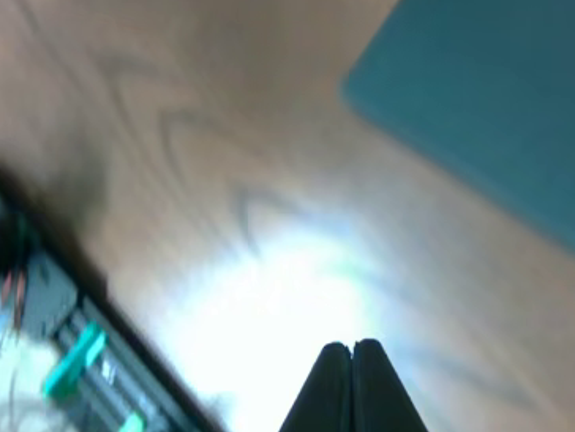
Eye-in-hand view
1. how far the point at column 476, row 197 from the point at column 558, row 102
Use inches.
Estimated: 4.4 inches.
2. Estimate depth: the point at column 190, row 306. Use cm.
Around 48.3 centimetres.
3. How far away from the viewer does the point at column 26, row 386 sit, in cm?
The camera is 53.4 centimetres from the point at column 26, row 386.
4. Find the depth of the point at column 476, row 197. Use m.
The depth is 0.394 metres.
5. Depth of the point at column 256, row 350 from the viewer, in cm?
45.5 centimetres or so.
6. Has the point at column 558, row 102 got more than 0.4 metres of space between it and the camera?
no
